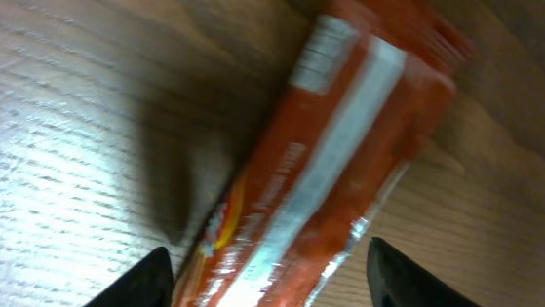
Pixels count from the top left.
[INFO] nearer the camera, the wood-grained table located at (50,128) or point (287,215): The wood-grained table located at (50,128).
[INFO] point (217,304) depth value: 0.11 m.
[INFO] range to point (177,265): 0.11 m.
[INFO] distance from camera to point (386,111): 0.10 m.
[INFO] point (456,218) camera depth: 0.14 m.
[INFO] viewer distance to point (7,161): 0.08 m.
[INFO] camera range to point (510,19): 0.11 m.
